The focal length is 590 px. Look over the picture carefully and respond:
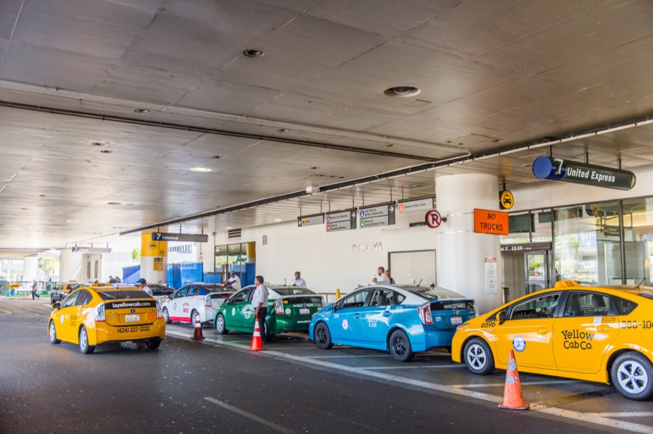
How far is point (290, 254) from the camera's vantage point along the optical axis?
31.5 metres

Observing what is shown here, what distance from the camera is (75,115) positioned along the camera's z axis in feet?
36.6

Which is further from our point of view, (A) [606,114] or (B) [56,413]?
(A) [606,114]

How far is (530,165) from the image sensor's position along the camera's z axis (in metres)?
15.9

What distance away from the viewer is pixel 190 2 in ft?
22.1

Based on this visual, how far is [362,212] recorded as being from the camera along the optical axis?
787 inches

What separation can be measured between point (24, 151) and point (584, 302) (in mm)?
12755

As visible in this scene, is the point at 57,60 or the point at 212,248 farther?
the point at 212,248

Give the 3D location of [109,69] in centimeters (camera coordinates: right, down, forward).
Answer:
(-325, -220, 885)

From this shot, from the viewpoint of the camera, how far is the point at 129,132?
12.6 metres

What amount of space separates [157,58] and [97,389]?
522 cm

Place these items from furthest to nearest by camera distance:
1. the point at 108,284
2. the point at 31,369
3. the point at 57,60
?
the point at 108,284, the point at 31,369, the point at 57,60

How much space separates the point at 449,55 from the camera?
8383mm

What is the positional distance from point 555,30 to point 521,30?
432 mm

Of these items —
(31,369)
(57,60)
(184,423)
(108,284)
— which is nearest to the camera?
(184,423)

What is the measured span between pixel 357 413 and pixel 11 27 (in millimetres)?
6548

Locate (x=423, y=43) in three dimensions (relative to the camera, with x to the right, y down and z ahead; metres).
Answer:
(1.31, -2.34, 7.98)

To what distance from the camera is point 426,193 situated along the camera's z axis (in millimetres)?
21875

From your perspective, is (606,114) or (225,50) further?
(606,114)

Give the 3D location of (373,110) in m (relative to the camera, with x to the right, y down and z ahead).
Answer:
(0.89, -2.01, 11.15)

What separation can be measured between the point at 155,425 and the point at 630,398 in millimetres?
6456

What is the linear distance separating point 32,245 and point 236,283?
122 feet

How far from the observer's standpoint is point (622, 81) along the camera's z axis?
31.0 feet
